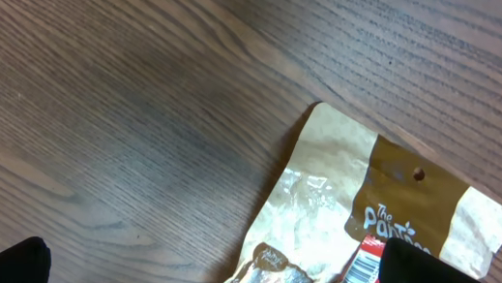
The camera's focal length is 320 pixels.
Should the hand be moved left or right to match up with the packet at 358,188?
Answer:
right
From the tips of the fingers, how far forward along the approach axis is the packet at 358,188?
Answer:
approximately 8.5 cm
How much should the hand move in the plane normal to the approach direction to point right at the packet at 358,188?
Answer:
right 8.9 cm, down 3.3 cm
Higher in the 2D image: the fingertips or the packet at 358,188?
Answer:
the packet at 358,188
